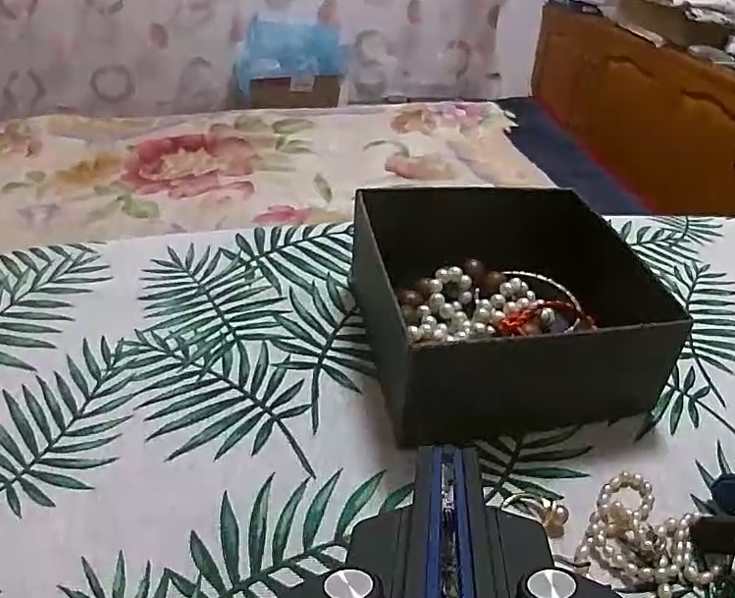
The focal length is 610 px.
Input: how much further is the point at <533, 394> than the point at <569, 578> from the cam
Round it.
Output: approximately 6 inches
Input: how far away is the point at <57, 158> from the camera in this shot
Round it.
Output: approximately 44 inches
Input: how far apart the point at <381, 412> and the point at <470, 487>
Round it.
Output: approximately 6 inches
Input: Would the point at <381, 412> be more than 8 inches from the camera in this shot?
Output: yes
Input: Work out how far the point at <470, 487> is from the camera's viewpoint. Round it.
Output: approximately 4 inches
